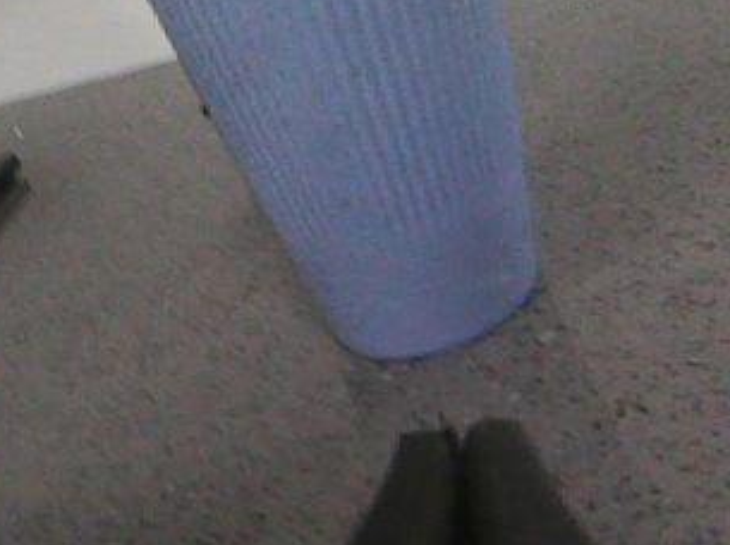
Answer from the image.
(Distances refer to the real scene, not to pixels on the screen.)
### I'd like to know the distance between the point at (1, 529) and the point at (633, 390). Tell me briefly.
Straight-line distance, the point at (1, 529) to the point at (633, 390): 147mm.

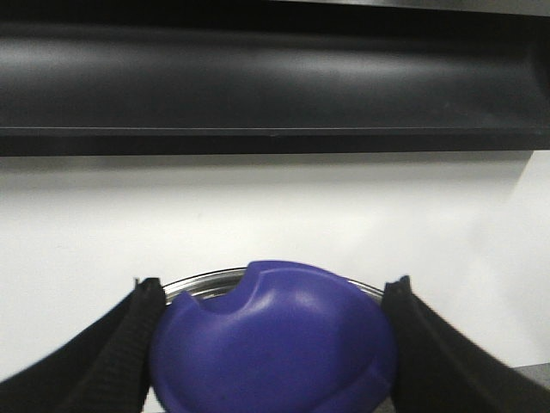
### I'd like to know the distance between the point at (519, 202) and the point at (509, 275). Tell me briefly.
Straight-line distance, the point at (519, 202) to the point at (509, 275): 91mm.

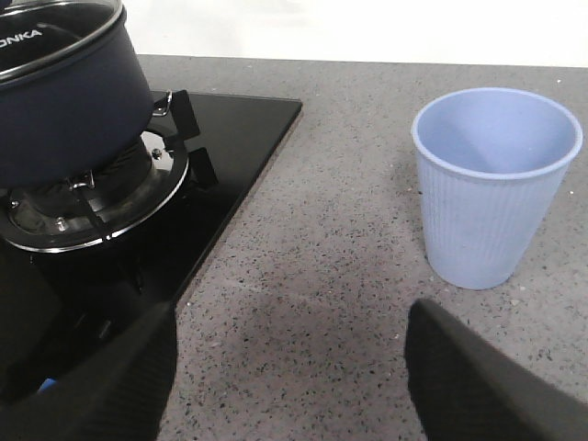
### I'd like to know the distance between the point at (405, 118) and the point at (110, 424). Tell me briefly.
Straight-line distance, the point at (405, 118) to the point at (110, 424): 416mm.

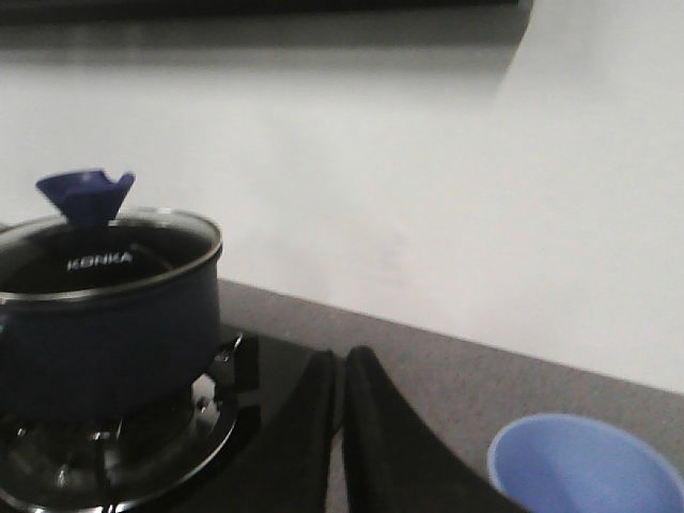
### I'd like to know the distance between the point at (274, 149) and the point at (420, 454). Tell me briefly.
Straight-line distance, the point at (274, 149) to the point at (420, 454): 563mm.

